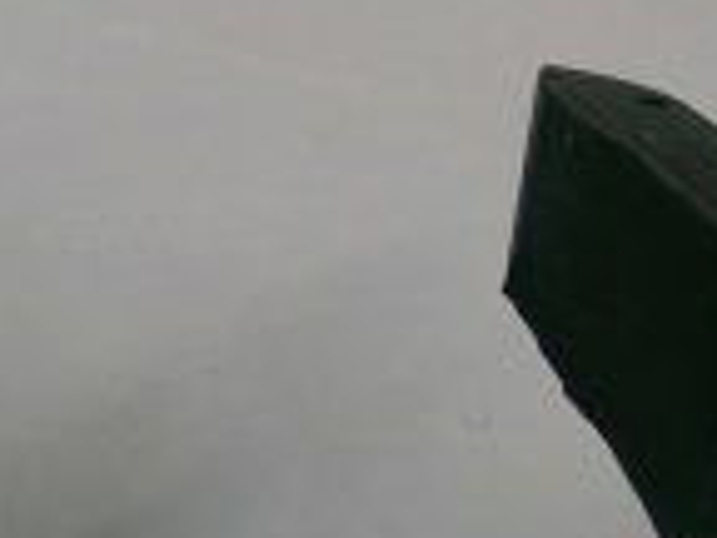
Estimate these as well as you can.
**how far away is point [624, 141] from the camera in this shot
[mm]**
Roughly 98 millimeters

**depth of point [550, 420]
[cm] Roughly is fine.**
Roughly 16 centimeters

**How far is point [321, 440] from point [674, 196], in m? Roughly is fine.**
Roughly 0.07 meters

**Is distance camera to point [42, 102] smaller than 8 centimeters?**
No

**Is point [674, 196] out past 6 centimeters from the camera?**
Yes

